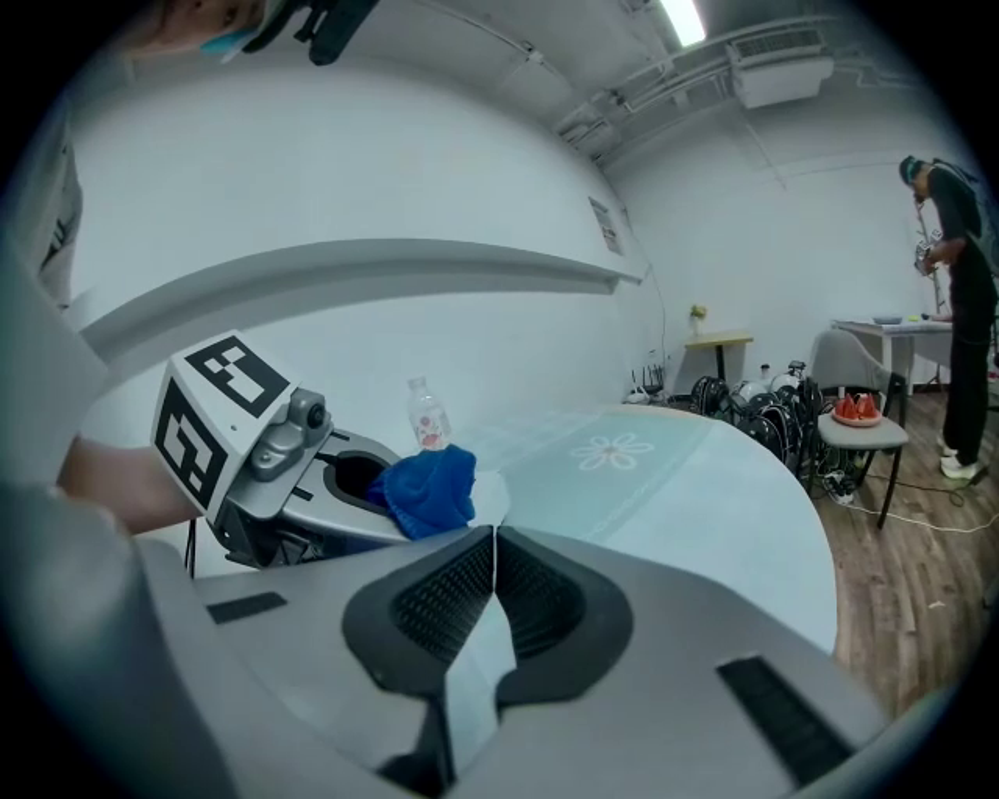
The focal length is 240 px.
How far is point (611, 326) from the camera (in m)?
1.876
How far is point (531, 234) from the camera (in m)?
1.076
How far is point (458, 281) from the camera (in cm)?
97.8
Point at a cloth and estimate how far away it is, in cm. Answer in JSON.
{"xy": [423, 492], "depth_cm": 12.9}
